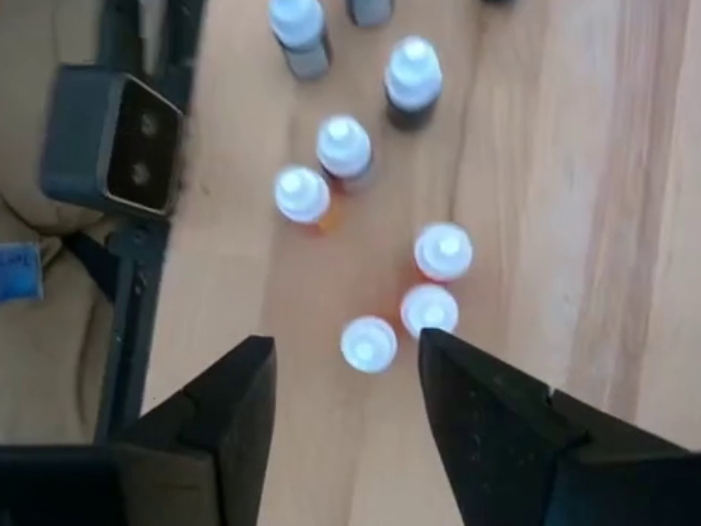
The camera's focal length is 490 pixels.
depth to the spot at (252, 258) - 0.196 m.
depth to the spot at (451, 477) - 0.093 m.
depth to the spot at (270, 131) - 0.198 m.
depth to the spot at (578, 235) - 0.186 m.
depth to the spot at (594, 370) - 0.183 m.
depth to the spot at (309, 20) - 0.164 m.
